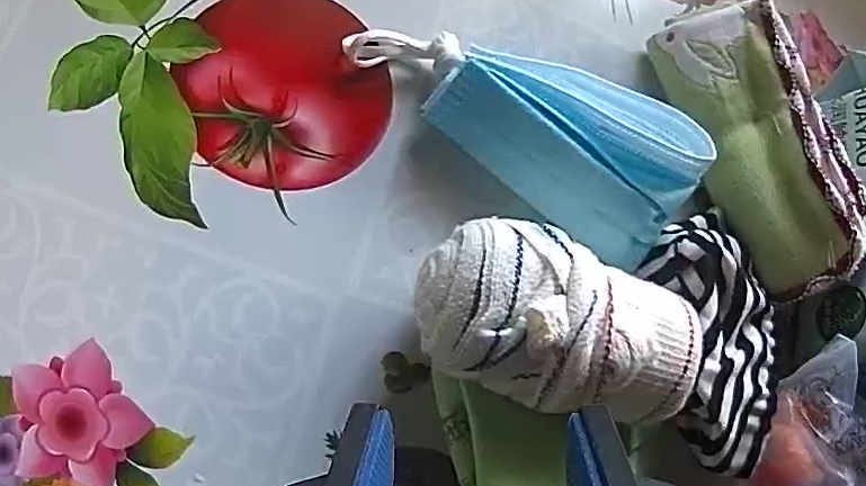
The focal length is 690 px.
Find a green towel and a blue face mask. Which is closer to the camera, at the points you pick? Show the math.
Green towel: pixel (780, 178), depth ≈ 23.0 cm
Blue face mask: pixel (599, 158), depth ≈ 20.6 cm
Depths: 20.6 < 23.0
Closer to the camera: blue face mask
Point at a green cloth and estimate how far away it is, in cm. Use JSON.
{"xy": [506, 451], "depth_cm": 18.9}
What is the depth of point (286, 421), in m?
0.18
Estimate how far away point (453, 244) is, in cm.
17.7
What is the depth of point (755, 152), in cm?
23.3
